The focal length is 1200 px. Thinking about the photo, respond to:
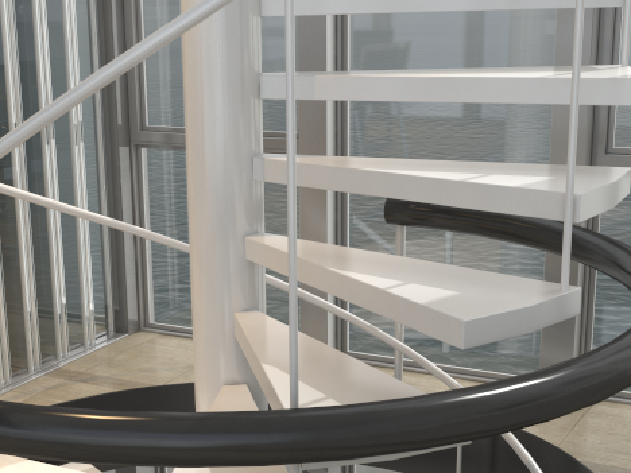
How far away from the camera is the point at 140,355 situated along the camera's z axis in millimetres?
4668

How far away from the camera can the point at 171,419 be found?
209 centimetres

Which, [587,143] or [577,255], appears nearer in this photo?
[577,255]

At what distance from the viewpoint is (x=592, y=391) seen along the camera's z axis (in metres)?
2.36

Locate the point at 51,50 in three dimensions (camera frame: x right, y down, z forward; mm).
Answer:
(-995, -702, 4502)

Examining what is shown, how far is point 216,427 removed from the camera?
208 cm

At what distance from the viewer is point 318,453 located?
2.10 meters

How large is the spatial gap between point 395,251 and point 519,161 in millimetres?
570

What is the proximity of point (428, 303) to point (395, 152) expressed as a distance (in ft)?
6.49

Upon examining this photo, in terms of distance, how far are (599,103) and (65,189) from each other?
8.03ft

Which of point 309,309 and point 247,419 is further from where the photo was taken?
point 309,309

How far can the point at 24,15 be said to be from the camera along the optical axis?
170 inches

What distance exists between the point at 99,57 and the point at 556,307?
2.68 metres

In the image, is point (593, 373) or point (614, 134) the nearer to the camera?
point (593, 373)

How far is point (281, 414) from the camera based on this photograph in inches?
82.9

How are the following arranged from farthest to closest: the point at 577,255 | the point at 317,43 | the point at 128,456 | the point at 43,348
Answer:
the point at 43,348 > the point at 317,43 > the point at 577,255 > the point at 128,456

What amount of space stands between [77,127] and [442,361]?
5.40ft

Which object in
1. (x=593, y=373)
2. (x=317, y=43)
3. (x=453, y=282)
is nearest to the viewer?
(x=593, y=373)

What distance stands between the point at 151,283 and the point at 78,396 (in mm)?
860

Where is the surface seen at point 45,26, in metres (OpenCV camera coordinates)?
(-0.98, -0.77, 4.34)

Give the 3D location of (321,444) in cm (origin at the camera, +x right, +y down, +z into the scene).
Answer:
(1, 37, 209)

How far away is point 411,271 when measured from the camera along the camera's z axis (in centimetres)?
269

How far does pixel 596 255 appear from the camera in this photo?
11.2 ft
